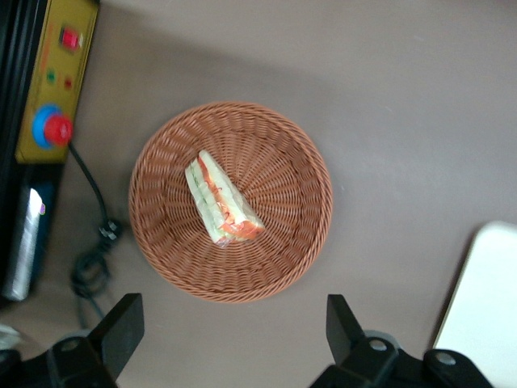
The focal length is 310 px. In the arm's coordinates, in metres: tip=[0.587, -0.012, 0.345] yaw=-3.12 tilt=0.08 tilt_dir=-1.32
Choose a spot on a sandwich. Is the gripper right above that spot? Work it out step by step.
Sandwich: pixel (223, 200)
Where the gripper would land: (254, 221)
Offset right in the image ≈ -0.037 m
Offset up in the image ≈ 0.029 m
Image right, in the arm's axes = (cos(yaw), sin(yaw)) = (cos(-3.12), sin(-3.12)) = (-1.000, -0.022)
Image up, in the arm's axes = (-sin(yaw), cos(yaw)) = (0.022, -1.000)
Move = offset right × image right + offset up × image up = -0.037 × (-1.000, -0.022) + 0.029 × (0.022, -1.000) = (0.038, -0.028) m
Target = tip + move = (0.587, -0.012) + (0.038, -0.028) = (0.625, -0.040) m
Length of the move = √(0.038² + (-0.028)²) = 0.047 m
Lined up (within 0.02 m)? 0.047 ≥ 0.02, so no
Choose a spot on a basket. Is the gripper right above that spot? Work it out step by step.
Basket: pixel (306, 234)
Where the gripper would land: (254, 221)
Offset right in the image ≈ 0.076 m
Offset up in the image ≈ -0.031 m
Image right, in the arm's axes = (cos(yaw), sin(yaw)) = (cos(-3.12), sin(-3.12)) = (-1.000, -0.022)
Image up, in the arm's axes = (-sin(yaw), cos(yaw)) = (0.022, -1.000)
Move = offset right × image right + offset up × image up = 0.076 × (-1.000, -0.022) + (-0.031) × (0.022, -1.000) = (-0.077, 0.029) m
Target = tip + move = (0.587, -0.012) + (-0.077, 0.029) = (0.510, 0.017) m
Length of the move = √((-0.077)² + 0.029²) = 0.082 m
Lined up (within 0.02 m)? 0.082 ≥ 0.02, so no
